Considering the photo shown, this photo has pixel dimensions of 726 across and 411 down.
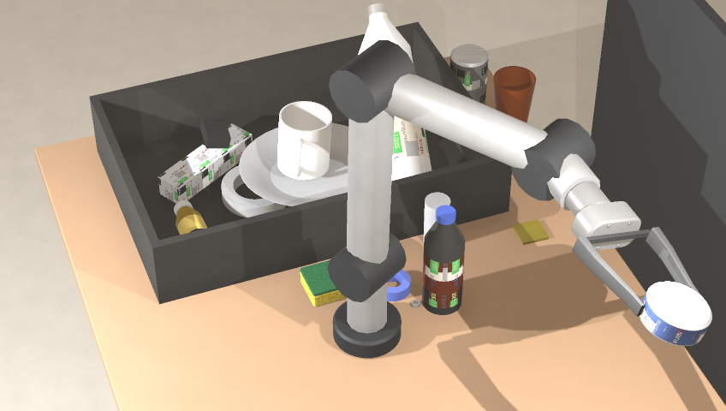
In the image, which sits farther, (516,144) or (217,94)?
(217,94)

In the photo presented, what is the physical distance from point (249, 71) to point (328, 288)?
0.483m

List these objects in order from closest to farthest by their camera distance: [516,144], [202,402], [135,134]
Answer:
[516,144], [202,402], [135,134]

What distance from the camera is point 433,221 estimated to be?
2.517m

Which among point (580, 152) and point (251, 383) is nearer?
point (580, 152)

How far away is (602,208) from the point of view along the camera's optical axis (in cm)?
202.1

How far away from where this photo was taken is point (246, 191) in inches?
104.81

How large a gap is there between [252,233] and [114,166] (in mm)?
291

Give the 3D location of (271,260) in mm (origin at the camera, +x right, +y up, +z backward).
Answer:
(-144, -87, -2498)

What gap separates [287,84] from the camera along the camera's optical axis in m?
2.789

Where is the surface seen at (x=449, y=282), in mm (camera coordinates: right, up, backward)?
(132, -116, -2403)

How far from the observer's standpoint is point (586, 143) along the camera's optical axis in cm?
211.1

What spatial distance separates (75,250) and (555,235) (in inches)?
30.69

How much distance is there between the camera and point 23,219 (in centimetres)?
362.1

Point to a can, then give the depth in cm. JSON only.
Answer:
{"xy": [675, 313], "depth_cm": 190.9}

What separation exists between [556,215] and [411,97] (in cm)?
63.2

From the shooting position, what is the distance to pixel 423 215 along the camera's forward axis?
2559mm

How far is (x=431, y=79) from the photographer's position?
2.793 metres

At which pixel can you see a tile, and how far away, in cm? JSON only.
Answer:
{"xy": [530, 232], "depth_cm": 258.2}
